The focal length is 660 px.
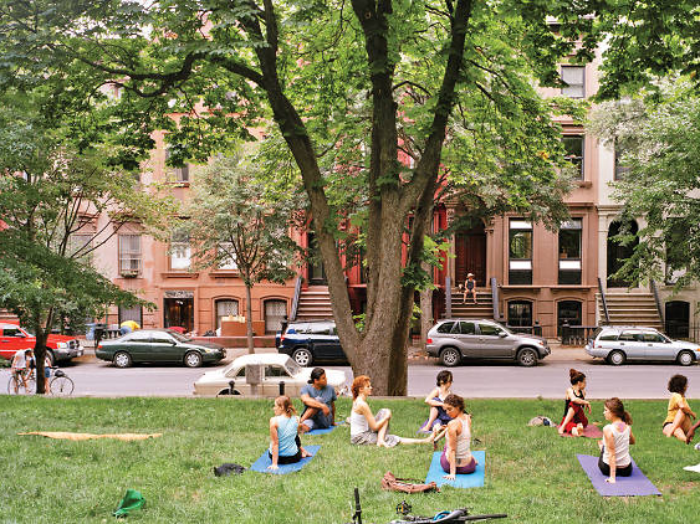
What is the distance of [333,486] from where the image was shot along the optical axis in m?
7.34

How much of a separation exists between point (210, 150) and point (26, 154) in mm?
4004

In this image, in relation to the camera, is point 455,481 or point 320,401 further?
point 320,401

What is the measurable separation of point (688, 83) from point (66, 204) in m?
16.9

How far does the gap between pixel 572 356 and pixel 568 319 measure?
4.85 meters

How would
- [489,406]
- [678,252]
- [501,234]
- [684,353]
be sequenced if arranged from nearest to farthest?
1. [489,406]
2. [678,252]
3. [684,353]
4. [501,234]

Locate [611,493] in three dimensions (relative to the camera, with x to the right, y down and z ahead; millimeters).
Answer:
(2812, 2500, 6980)

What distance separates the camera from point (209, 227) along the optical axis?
25539 millimetres

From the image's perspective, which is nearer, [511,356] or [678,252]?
[678,252]

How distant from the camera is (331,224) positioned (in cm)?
1306

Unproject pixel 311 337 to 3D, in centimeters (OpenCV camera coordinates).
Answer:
(-140, 275, 2442)

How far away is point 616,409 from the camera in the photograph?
25.8 ft

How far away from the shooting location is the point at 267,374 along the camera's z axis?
16.0 meters

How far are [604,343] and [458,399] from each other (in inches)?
714

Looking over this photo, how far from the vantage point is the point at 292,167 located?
1702 cm

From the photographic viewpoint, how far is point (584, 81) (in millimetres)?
31054

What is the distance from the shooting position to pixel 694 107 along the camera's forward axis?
14.9 meters

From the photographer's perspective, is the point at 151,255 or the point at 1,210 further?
the point at 151,255

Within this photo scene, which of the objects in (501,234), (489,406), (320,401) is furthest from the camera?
(501,234)

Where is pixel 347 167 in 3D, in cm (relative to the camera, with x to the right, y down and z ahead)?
(-6, -246, 1718)

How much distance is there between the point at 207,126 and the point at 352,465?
36.9 ft

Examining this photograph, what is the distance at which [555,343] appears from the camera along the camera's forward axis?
29413mm

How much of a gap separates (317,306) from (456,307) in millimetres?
6461
